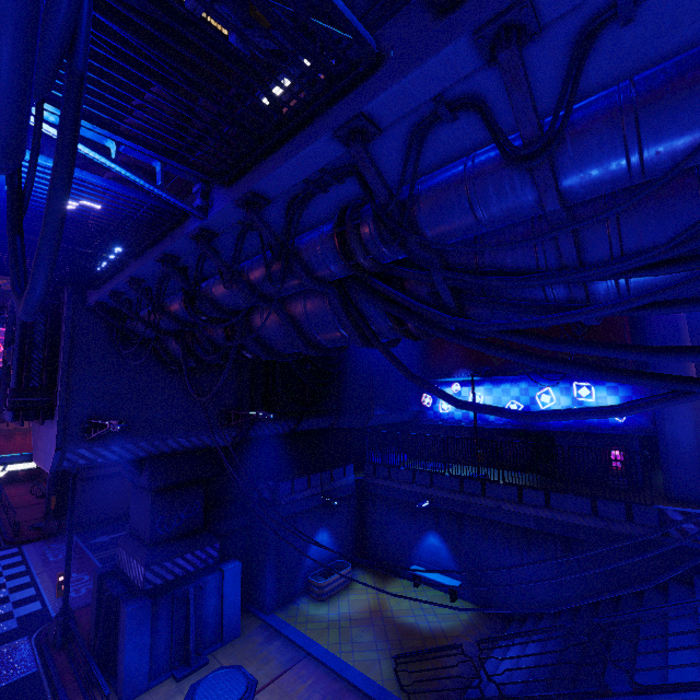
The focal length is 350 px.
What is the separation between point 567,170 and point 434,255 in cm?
168

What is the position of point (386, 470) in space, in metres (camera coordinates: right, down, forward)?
(1.96, 6.45, 18.69)

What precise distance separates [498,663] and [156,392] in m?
14.7

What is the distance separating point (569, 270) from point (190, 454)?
13687mm

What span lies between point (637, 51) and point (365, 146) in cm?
240

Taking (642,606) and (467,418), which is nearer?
(642,606)

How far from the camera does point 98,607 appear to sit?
13133 mm

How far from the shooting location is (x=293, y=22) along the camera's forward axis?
5207 mm

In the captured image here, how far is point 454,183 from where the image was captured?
3852 mm

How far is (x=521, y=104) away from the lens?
9.27 feet

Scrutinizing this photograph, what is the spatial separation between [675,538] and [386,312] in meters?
13.4

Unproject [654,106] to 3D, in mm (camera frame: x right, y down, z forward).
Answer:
(2393, -1912, 2750)

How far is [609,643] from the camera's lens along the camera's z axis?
9938 millimetres

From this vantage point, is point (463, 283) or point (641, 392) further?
point (641, 392)

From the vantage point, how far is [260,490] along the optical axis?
1675 centimetres

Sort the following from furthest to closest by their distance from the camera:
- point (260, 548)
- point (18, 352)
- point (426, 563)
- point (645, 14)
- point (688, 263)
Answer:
point (426, 563) > point (260, 548) > point (18, 352) > point (688, 263) > point (645, 14)

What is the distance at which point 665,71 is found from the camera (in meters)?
2.74

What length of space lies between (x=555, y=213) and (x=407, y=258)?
2293 mm

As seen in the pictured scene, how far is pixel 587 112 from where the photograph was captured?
120 inches

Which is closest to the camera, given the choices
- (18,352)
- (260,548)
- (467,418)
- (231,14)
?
(231,14)

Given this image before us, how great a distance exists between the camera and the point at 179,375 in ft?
41.5

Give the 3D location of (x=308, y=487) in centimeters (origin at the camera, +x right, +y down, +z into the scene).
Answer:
(-202, 675, 1722)

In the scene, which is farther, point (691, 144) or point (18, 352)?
point (18, 352)
